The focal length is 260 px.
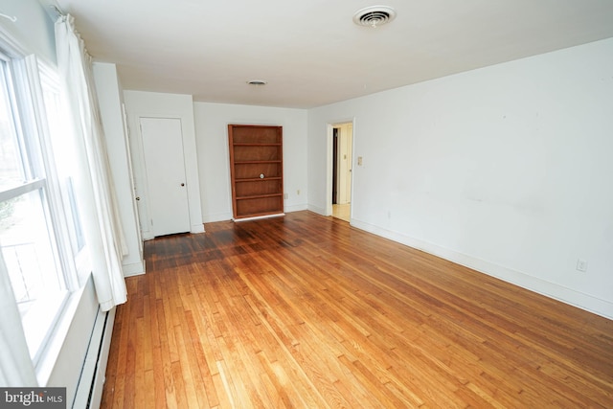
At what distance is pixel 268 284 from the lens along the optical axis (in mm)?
3004

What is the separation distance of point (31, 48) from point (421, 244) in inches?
172

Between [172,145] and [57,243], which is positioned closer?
[57,243]

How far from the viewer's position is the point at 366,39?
222 centimetres

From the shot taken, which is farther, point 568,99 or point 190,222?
point 190,222

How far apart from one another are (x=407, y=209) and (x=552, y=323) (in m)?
2.17

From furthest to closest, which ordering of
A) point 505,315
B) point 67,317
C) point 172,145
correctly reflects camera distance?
1. point 172,145
2. point 505,315
3. point 67,317

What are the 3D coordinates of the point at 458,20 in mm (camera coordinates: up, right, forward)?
(1326, 1095, 1909)

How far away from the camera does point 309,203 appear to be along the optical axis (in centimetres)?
665

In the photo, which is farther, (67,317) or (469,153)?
(469,153)

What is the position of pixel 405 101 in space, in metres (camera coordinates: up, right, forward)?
(1.55, 1.49, 3.98)

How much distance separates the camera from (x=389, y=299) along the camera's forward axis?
8.85 feet

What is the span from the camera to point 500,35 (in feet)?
7.13

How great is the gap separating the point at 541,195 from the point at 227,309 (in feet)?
11.0

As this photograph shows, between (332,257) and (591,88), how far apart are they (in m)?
3.13

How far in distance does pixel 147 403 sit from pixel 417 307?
224cm

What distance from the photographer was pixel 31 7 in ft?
5.04

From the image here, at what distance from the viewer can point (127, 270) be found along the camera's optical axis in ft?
10.5

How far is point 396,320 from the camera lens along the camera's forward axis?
7.76ft

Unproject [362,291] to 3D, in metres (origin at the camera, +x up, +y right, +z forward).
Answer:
(-0.94, 0.60, 2.84)

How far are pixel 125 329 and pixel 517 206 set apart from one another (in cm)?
405

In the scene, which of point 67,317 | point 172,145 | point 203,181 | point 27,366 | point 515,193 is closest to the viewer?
point 27,366

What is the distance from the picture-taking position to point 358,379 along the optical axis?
5.74 feet
